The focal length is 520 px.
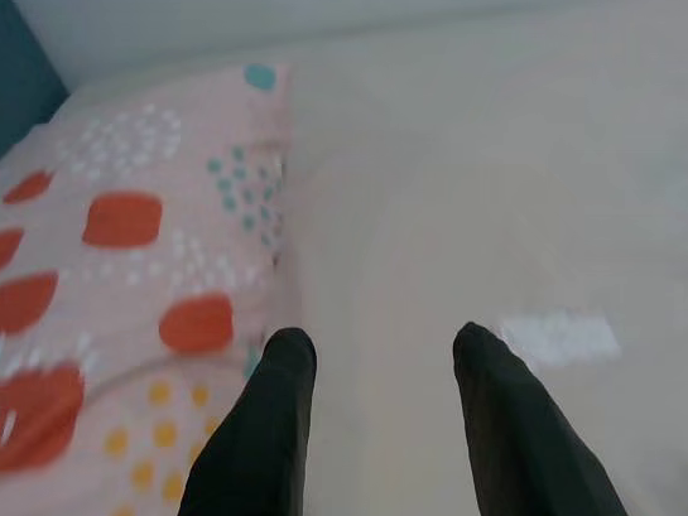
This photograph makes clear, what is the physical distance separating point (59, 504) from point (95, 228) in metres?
0.19

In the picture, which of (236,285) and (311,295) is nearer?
(236,285)

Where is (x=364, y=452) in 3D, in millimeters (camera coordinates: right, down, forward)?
(15, 145, 382)

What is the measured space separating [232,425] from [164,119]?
459 mm

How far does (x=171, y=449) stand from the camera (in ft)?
0.96

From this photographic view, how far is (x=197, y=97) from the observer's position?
1.662 feet

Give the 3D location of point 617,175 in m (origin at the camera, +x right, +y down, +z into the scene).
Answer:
(0.286, -0.086, 0.539)

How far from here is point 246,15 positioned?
834 mm

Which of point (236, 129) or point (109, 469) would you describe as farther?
point (236, 129)

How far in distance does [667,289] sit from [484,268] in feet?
0.50

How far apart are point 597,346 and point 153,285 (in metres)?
0.34

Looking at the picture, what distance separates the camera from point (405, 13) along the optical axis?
847 millimetres

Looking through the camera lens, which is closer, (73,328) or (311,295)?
(73,328)

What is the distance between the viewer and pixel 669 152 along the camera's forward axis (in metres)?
0.55

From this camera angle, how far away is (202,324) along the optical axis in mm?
350

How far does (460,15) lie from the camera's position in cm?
85.1

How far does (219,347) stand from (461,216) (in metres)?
0.29

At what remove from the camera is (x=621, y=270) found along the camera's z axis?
1.498ft

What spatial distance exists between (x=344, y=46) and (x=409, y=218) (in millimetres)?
426

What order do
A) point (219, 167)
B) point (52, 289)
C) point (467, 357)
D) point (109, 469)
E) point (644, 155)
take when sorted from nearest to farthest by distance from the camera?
point (467, 357), point (109, 469), point (52, 289), point (219, 167), point (644, 155)

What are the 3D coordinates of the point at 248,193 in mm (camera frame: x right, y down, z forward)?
(-83, -56, 448)

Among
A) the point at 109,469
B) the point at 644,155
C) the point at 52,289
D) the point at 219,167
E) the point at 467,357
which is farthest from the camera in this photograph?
the point at 644,155

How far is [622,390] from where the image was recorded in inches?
15.09
